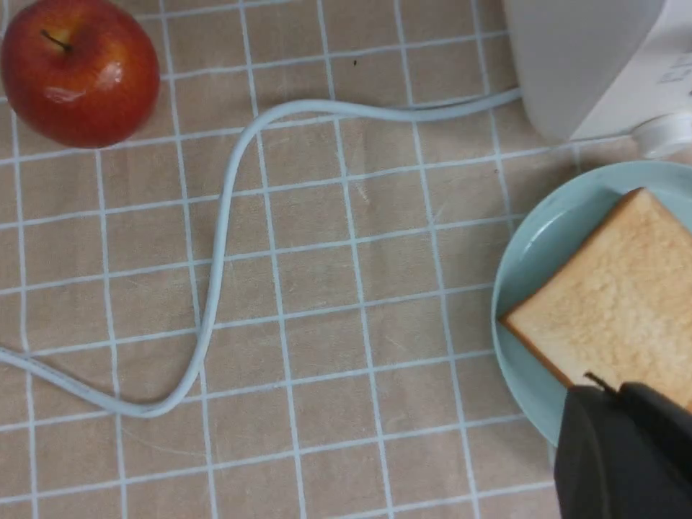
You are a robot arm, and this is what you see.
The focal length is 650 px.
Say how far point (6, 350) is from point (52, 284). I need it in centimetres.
4.3 cm
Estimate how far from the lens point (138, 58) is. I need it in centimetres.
33.5 cm
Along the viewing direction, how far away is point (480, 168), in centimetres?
39.2 cm
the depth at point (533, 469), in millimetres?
366 mm
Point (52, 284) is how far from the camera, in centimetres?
37.2 cm
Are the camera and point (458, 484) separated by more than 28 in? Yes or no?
No
